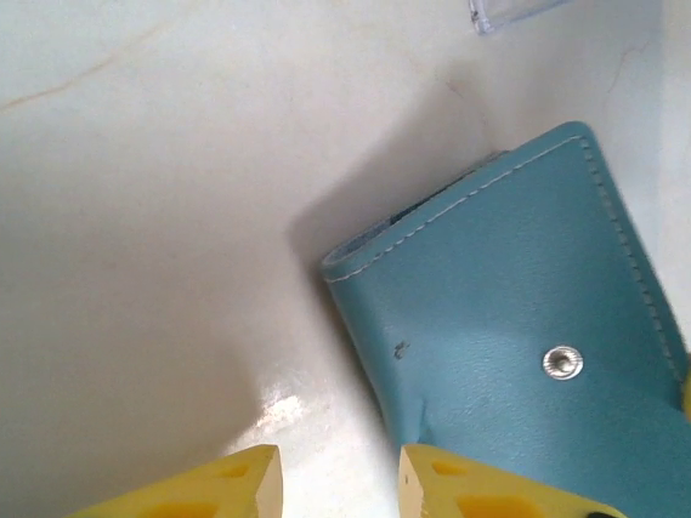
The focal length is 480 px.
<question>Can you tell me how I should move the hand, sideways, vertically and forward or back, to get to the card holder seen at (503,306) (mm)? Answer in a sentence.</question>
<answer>In the tool frame, the card holder is offset from the fingertips by 39 millimetres to the right, 20 millimetres up and 31 millimetres forward.</answer>
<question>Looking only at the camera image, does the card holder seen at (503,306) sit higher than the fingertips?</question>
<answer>Yes.</answer>
